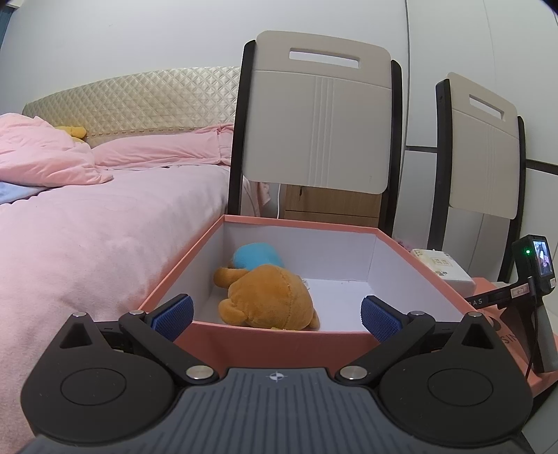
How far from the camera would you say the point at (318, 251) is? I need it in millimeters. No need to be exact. 491
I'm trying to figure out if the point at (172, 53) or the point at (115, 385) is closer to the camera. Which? point at (115, 385)
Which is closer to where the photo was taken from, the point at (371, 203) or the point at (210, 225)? point at (210, 225)
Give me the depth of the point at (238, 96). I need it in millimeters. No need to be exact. 459
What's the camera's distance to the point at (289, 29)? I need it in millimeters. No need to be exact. 1107
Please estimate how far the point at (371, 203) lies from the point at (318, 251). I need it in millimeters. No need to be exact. 583
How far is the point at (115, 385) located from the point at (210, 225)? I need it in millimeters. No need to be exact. 378
